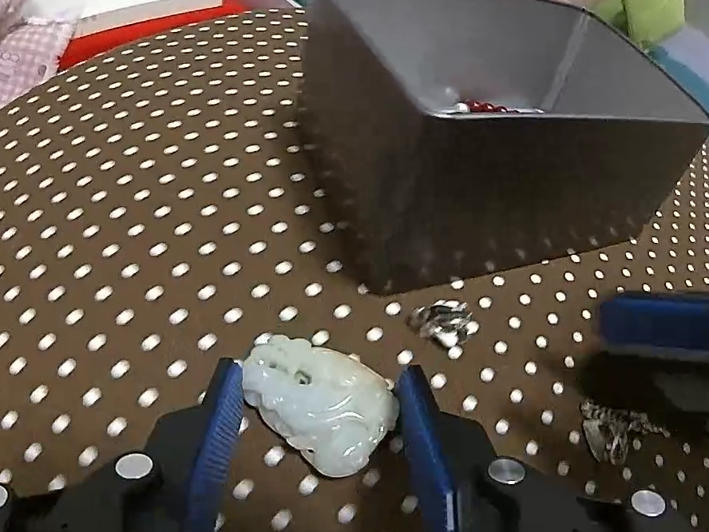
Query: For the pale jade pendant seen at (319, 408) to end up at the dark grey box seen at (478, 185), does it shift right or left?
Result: Right
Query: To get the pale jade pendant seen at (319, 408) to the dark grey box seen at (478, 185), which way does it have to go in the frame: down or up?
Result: Up
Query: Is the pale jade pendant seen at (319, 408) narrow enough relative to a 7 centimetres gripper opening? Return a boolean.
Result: True
